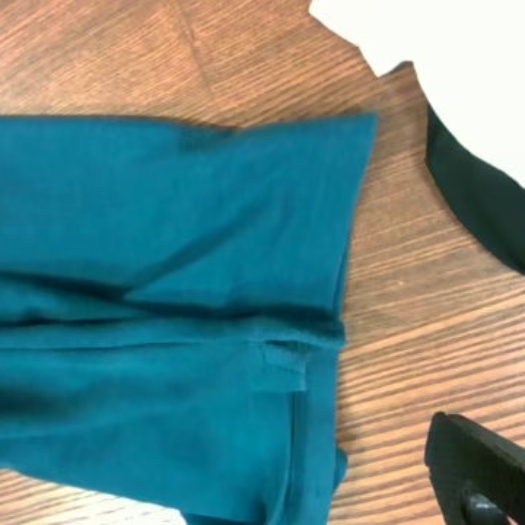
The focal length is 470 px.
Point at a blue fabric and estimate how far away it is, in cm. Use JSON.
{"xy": [59, 276], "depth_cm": 30.5}
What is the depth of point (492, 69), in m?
0.21
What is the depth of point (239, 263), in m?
0.27
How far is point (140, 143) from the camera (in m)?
0.28
